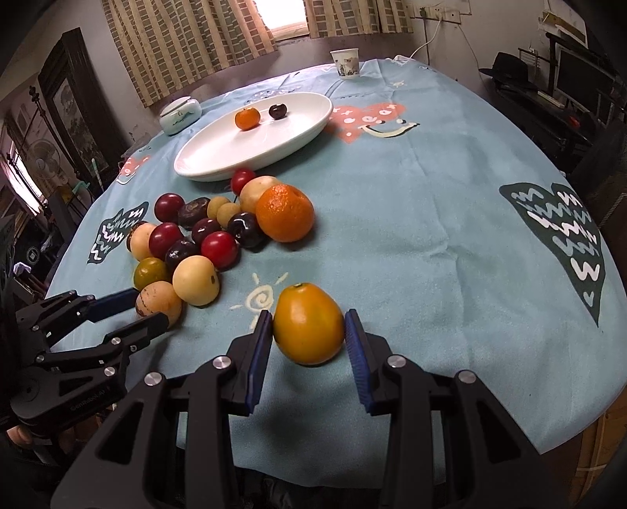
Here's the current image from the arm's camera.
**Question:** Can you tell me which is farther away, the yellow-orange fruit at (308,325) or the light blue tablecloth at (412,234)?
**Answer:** The light blue tablecloth lies farther out.

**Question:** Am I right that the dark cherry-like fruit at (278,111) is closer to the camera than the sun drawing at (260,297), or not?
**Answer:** No.

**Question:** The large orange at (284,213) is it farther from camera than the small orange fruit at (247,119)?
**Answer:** No.

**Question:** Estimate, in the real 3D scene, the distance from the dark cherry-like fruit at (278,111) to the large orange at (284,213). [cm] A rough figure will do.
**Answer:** Estimated: 28cm.

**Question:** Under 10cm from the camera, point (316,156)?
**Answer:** No.

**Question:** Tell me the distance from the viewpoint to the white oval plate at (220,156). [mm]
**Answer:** 335mm, roughly.

